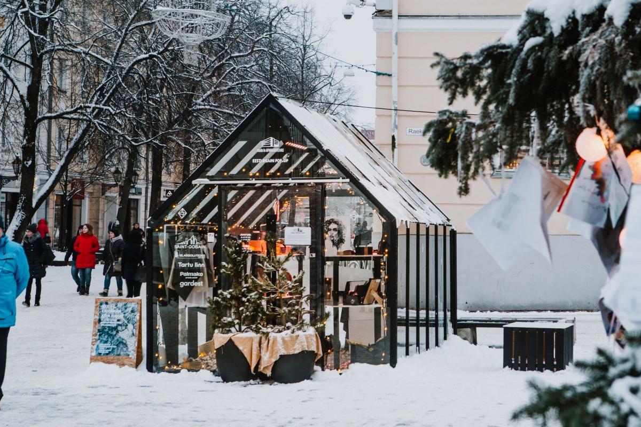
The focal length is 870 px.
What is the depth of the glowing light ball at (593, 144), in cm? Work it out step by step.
Edges: (583, 129), (600, 160)
Actual size: about 17.8 cm
Size in pixels = sqrt((600 - 583)^2 + (160 - 129)^2) = 35 px
Depth = focal length * actual size / size in pixels = 870 * 17.8 / 35 = 442.5 cm
